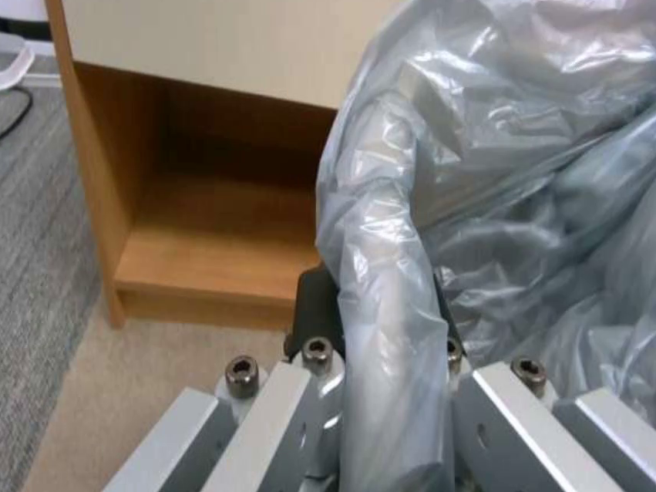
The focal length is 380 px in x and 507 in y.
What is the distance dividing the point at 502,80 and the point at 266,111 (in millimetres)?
581

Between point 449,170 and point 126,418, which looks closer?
point 449,170

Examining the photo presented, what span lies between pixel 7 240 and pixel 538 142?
0.681 metres

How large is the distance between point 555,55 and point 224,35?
0.266 metres

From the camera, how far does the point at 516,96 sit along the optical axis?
0.143m

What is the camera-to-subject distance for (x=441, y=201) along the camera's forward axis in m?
0.152

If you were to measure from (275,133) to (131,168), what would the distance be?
10.79 inches

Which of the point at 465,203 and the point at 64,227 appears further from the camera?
the point at 64,227

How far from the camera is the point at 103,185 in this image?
0.408 meters

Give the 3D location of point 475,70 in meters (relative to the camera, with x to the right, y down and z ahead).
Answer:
(0.053, -0.048, 0.137)

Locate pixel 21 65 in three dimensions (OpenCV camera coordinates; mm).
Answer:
(-648, -286, 790)

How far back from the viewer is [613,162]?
15.0 cm

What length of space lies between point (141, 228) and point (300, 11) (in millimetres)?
327

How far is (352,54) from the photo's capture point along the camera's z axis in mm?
339

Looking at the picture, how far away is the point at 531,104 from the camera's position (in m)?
0.144

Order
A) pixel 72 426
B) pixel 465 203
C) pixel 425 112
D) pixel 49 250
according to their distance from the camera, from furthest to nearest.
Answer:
pixel 49 250
pixel 72 426
pixel 465 203
pixel 425 112

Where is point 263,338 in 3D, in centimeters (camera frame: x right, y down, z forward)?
(-9.2, 9.8, 53.1)

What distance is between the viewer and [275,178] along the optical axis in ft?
2.113

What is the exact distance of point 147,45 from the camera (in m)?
0.323

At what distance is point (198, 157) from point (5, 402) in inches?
14.06

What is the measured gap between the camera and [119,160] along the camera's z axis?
0.445m

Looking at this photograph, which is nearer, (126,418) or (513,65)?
(513,65)

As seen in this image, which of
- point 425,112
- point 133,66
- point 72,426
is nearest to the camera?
point 425,112
